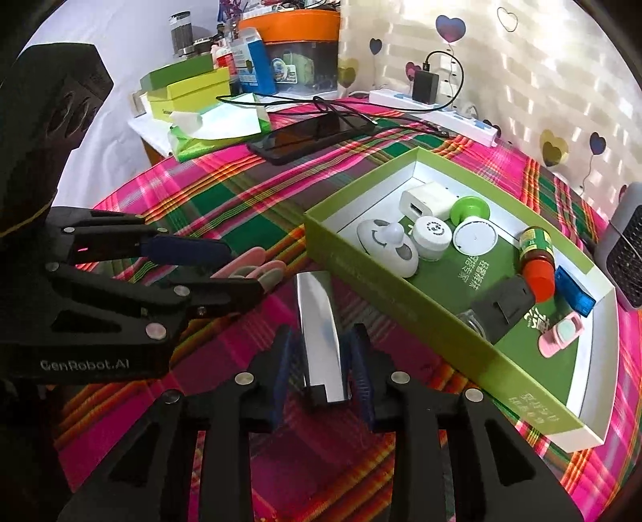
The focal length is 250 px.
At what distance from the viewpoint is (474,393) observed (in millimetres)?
62

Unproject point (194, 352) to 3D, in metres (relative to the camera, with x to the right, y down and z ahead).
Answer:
(-0.070, 0.047, 0.120)

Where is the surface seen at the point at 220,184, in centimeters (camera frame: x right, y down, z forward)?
(-9.7, -8.3, 21.9)

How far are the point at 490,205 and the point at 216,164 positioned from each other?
0.284 m

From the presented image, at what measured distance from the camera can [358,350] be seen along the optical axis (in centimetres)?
9.5

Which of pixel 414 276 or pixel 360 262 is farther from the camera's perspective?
pixel 414 276

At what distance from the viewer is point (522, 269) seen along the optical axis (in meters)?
0.133

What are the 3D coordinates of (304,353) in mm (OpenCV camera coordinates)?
(-7, 39, 112)

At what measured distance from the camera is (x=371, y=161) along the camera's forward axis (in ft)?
0.780

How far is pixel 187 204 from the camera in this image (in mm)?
204

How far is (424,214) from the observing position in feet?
0.535

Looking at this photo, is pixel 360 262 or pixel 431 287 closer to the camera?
pixel 360 262

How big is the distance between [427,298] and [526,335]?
97mm

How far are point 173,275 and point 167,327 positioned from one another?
0.317 ft

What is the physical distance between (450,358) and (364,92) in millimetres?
539

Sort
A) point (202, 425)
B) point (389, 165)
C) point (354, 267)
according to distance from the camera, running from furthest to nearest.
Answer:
point (389, 165), point (354, 267), point (202, 425)

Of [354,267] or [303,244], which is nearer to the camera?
[354,267]

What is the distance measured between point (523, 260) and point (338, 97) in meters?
0.494

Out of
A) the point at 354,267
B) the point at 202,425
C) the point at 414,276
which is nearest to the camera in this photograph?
the point at 202,425

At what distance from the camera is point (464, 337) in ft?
0.304

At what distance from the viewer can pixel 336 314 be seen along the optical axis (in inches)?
4.92

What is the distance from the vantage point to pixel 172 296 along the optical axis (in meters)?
0.085

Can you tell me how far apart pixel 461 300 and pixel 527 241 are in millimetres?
79
